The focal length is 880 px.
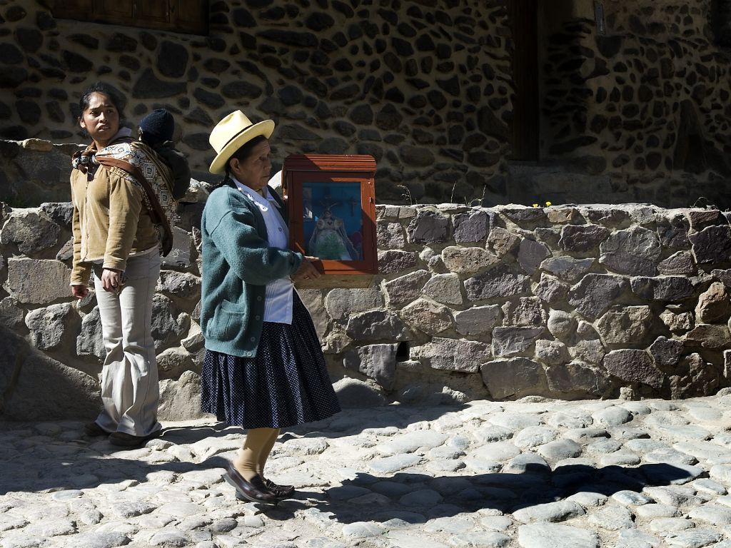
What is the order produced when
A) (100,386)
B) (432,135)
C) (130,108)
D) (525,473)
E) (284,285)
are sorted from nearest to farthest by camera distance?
(284,285)
(525,473)
(100,386)
(130,108)
(432,135)

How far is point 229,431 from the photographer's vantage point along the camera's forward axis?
14.2 feet

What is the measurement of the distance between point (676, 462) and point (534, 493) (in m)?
0.80

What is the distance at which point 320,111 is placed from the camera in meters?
7.25

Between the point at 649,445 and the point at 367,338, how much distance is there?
1566mm

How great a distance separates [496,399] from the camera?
4.96 meters

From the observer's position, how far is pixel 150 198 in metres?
3.98

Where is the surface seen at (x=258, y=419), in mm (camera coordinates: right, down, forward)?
(-389, 526, 3168)

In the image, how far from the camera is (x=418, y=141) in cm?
784

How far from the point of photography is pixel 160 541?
293 centimetres

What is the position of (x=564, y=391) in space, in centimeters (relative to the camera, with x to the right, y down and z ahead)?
(113, 67, 498)

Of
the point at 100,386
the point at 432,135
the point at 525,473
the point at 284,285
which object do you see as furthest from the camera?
the point at 432,135

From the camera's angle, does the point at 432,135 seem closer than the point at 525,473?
No

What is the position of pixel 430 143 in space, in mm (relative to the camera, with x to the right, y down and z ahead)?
(591, -1186, 7926)

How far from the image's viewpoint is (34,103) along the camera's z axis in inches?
245

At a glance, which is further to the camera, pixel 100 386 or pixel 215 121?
pixel 215 121

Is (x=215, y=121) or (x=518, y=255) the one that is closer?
(x=518, y=255)

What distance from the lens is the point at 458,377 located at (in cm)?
494

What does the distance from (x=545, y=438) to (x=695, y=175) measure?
693 centimetres

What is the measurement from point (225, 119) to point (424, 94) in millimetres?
4822

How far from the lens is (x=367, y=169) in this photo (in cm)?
334

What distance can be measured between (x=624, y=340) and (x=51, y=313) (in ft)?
10.3

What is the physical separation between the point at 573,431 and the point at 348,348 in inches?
50.2
